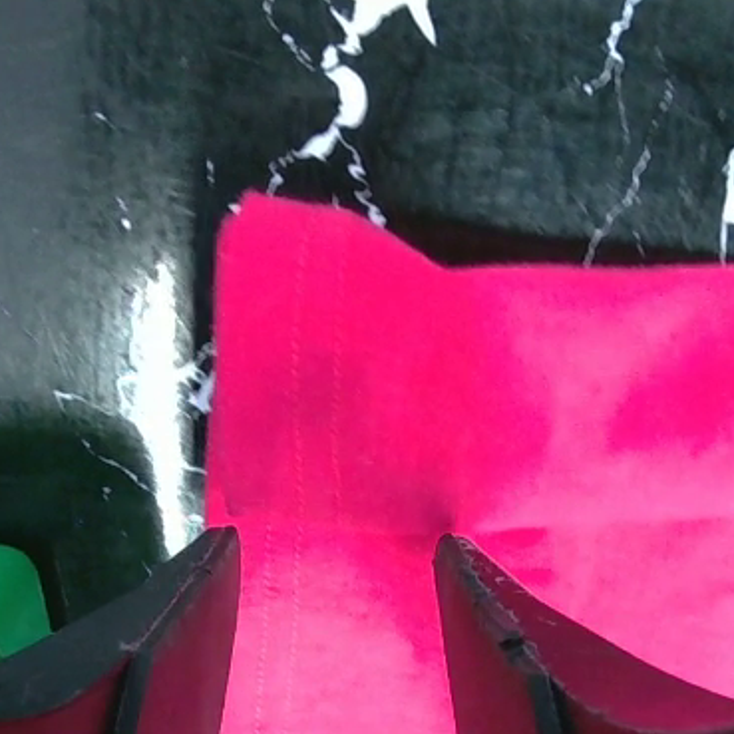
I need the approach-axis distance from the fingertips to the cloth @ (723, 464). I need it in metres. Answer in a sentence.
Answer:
The forward offset of the cloth @ (723, 464) from the gripper's fingertips along the gripper's pointing direction is 0.022 m.
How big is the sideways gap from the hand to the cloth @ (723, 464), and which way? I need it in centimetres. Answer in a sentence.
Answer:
To be in line with the cloth @ (723, 464), the fingertips should slide 8.1 cm to the right.
